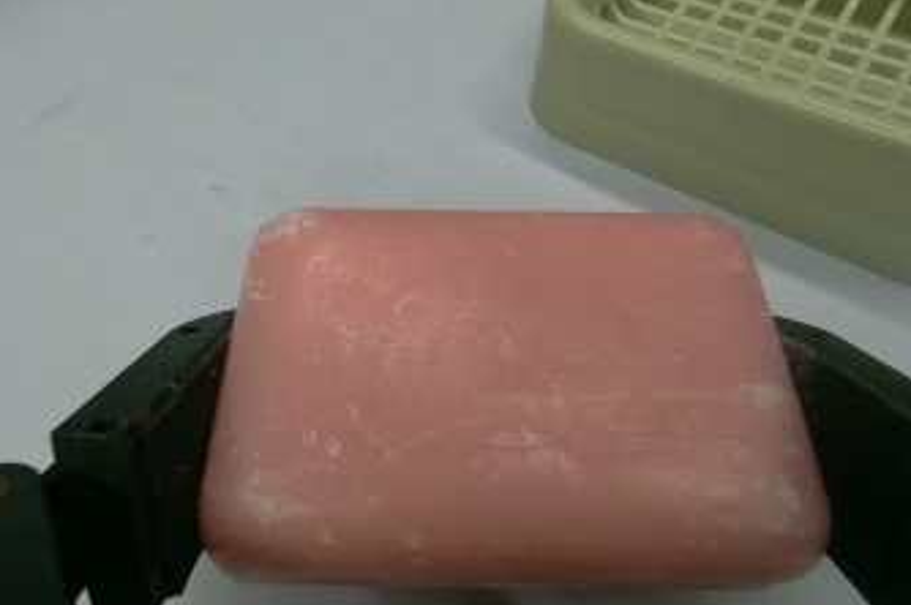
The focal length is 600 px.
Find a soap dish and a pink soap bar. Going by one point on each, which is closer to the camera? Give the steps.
Soap dish: at (819, 110), depth ≈ 12.1 cm
Pink soap bar: at (511, 412), depth ≈ 7.1 cm
Depths: 7.1 < 12.1
Closer: pink soap bar
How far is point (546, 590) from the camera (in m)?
0.108
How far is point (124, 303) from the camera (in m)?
0.146
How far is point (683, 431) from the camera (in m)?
0.070
